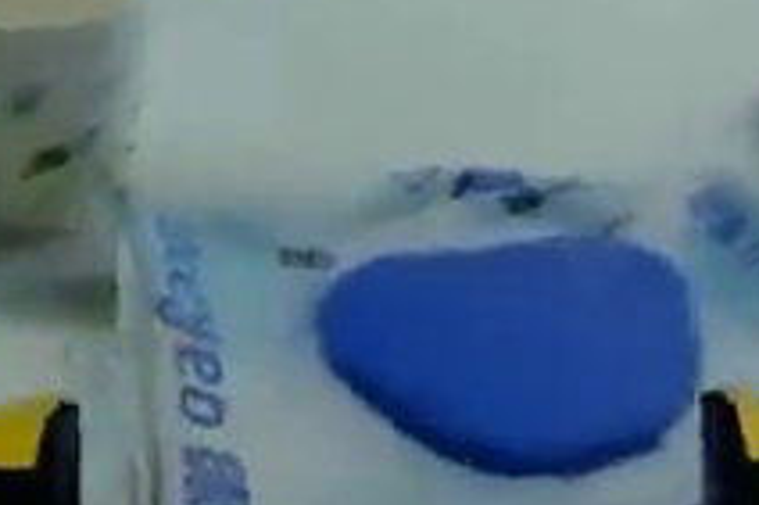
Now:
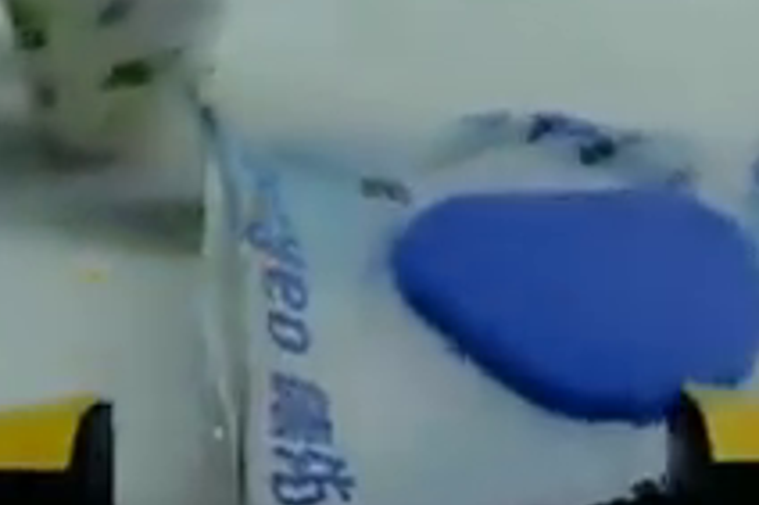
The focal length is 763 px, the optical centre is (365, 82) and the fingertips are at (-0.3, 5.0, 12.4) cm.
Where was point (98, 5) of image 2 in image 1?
[11, 98]
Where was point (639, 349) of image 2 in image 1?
[565, 401]
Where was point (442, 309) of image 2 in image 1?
[364, 374]
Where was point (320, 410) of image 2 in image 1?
[237, 480]
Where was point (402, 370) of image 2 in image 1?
[322, 437]
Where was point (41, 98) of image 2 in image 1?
out of view
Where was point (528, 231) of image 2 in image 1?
[453, 288]
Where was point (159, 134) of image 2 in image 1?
[87, 211]
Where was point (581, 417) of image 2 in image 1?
[505, 474]
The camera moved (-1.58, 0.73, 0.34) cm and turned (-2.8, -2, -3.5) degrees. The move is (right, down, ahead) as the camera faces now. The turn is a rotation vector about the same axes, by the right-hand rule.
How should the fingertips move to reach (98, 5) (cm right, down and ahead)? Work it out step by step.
In image 1: (11, 98)
Lens distortion: too large to triangulate
Depth: about 15.8 cm
Right of the camera: about -5.8 cm
Down from the camera: about -1.7 cm
Offset = (right, down, depth) - fingertips = (-5.8, -1.7, 15.8) - (-0.3, 5.0, 12.4) = (-5.5, -6.7, 3.4) cm
Between the fingers? no
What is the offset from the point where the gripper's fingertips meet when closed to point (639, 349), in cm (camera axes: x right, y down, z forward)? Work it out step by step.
In image 1: (565, 401)
Lens distortion: too large to triangulate
Depth: about 16.2 cm
Right of the camera: about 6.4 cm
Down from the camera: about 6.2 cm
Offset = (right, down, depth) - fingertips = (6.4, 6.2, 16.2) - (-0.3, 5.0, 12.4) = (6.7, 1.2, 3.8) cm
Between the fingers? no
